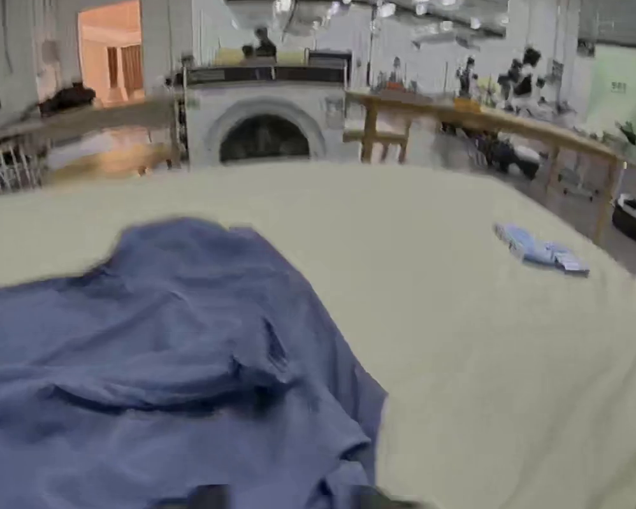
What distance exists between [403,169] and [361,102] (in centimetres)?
59.1

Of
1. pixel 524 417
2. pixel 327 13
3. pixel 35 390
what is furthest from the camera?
pixel 327 13

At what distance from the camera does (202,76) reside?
1.191m

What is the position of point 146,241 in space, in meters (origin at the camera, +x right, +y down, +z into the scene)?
(-0.176, -0.019, 0.349)

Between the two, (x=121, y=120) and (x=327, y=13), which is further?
(x=327, y=13)

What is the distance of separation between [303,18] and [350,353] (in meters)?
8.132

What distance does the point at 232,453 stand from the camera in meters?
0.193

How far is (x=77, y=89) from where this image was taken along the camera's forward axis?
1268mm

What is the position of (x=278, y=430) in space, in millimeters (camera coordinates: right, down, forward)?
(-24, 111, 209)

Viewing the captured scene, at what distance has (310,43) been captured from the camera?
692.9 centimetres

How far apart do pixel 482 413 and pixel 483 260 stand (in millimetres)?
287

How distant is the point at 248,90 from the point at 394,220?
0.929 meters

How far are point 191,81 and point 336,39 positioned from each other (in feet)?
22.867

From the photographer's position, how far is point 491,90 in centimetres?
579.4

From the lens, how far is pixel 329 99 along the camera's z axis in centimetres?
129.3

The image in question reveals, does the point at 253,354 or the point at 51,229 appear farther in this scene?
the point at 51,229

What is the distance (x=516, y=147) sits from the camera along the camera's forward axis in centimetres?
366.5

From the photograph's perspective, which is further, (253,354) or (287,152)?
(287,152)

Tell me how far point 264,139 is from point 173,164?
49.0cm

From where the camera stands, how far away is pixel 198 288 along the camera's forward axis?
33.0 cm

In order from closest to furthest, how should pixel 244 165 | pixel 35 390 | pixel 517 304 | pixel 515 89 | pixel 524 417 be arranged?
pixel 35 390
pixel 524 417
pixel 517 304
pixel 244 165
pixel 515 89

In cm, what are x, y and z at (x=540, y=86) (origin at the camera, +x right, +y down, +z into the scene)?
(239.5, -193.3, 327.9)

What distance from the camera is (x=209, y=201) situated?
61.0 cm
